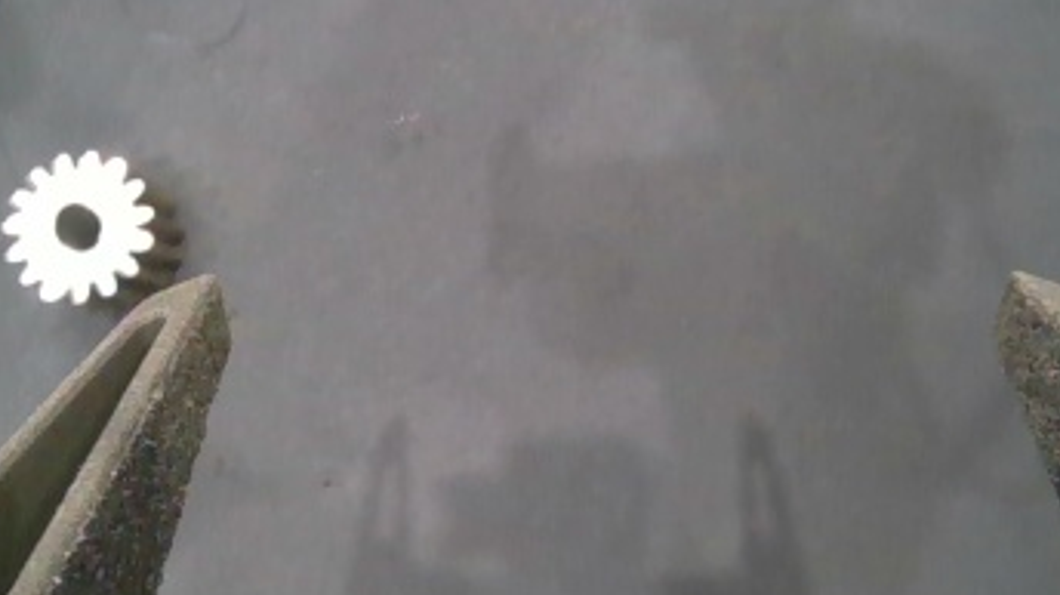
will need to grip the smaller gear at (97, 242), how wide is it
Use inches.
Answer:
1.7 inches.
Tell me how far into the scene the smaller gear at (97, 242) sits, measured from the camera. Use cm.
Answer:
29.1 centimetres.
